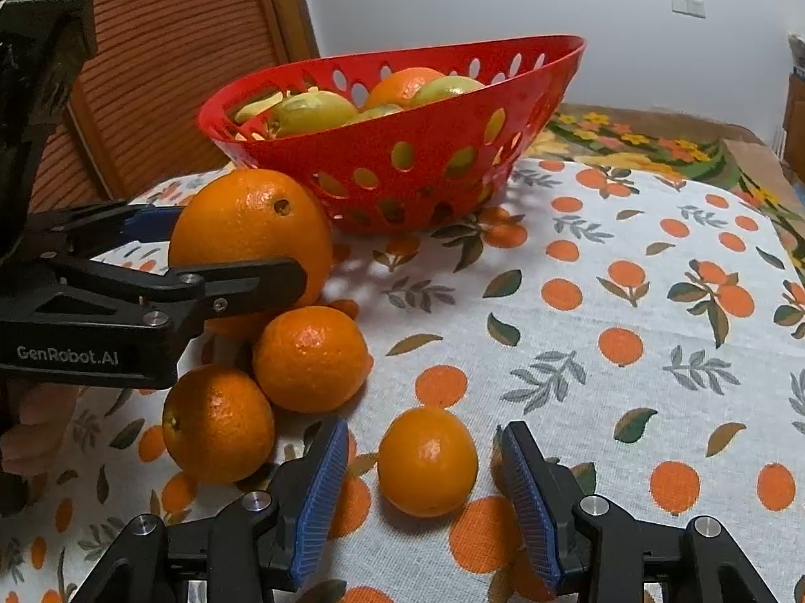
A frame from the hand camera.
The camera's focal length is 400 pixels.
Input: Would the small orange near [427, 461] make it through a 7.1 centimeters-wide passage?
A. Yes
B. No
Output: A.
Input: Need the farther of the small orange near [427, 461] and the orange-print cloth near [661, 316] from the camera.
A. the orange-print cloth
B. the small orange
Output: A.
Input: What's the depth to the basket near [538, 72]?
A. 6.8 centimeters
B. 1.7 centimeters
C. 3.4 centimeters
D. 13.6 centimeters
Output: D.
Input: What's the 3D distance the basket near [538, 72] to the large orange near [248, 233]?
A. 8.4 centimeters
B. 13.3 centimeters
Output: B.
